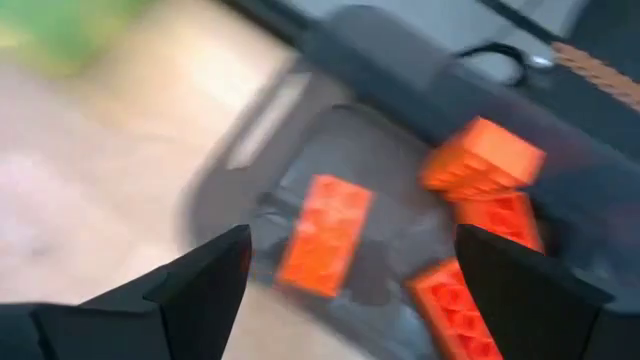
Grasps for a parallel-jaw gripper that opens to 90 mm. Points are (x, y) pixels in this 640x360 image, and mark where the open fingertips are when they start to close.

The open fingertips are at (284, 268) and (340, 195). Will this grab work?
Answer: No

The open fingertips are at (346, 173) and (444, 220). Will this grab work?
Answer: No

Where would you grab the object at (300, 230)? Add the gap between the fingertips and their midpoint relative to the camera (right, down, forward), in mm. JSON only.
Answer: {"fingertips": [[278, 220], [366, 253]], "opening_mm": 49, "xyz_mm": [0, 28, 167]}

